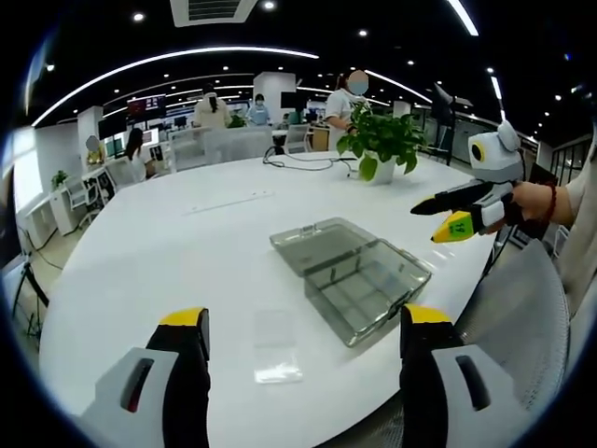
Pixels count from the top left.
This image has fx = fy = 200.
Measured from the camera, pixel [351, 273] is 313 mm away.
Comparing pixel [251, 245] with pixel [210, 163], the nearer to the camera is pixel [251, 245].
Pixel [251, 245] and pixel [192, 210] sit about 266 mm from each other.
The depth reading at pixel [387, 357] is 183 mm.
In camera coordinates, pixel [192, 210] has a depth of 505 mm.
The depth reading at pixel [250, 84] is 4870 mm.
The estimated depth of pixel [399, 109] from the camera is 4623 mm.
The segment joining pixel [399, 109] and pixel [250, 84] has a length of 4614 mm.
